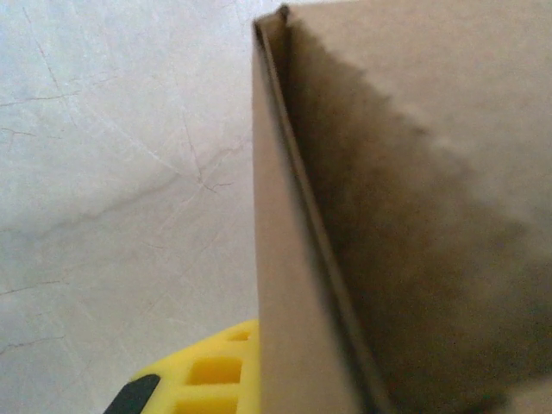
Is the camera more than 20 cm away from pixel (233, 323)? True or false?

False.

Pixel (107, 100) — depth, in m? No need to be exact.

0.11

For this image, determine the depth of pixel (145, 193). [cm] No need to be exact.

12

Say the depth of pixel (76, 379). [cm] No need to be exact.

10

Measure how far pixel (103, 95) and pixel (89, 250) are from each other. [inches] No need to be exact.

2

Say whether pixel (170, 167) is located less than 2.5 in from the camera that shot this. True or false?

False.

